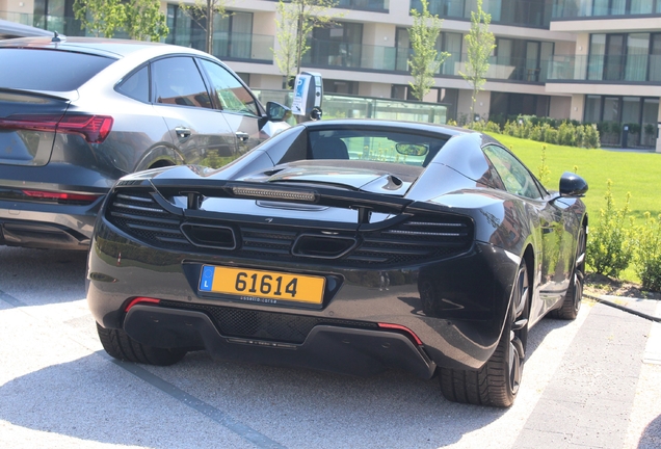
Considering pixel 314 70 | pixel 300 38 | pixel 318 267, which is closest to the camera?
pixel 318 267

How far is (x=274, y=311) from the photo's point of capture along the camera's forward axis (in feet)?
13.2

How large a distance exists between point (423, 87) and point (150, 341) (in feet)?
154

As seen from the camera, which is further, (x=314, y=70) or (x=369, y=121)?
(x=314, y=70)

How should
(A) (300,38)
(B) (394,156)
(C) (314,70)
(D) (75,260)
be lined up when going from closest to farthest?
(B) (394,156) < (D) (75,260) < (A) (300,38) < (C) (314,70)

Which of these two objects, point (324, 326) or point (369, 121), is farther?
point (369, 121)

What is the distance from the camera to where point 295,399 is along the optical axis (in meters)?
4.49

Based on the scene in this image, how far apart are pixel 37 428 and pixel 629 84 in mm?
48269

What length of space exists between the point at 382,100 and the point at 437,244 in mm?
18910

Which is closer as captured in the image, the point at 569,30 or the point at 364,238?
the point at 364,238

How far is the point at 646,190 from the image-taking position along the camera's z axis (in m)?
19.3

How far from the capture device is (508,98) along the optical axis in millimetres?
57906

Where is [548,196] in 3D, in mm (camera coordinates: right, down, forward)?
(1427, -180, 6156)

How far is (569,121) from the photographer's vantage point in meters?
48.2

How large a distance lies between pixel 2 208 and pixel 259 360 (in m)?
2.84

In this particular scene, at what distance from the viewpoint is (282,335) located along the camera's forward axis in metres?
4.09

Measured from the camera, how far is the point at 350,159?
5145mm

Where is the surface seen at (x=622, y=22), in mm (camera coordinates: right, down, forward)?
(15303, -10611, 49312)

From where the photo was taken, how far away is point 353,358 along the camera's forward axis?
405 cm

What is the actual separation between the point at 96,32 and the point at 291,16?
20577 mm

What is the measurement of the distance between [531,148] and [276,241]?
3015 cm

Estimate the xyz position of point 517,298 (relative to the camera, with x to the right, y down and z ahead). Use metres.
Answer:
(0.88, 0.35, 4.43)

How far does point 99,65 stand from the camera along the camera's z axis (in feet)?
22.4
